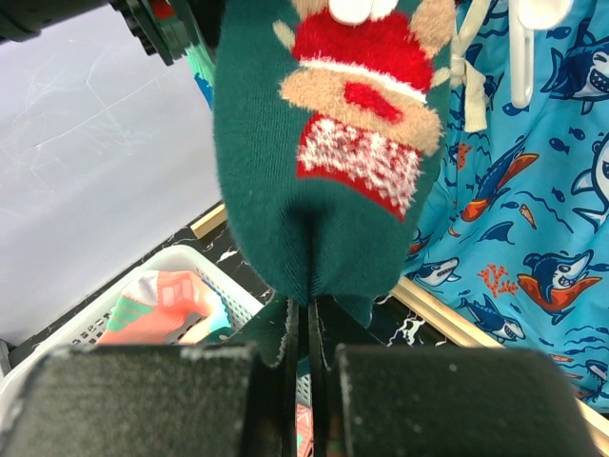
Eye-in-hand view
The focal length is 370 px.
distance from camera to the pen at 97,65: Not in the image.
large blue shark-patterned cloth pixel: 533,190
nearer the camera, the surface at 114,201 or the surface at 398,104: The surface at 398,104.
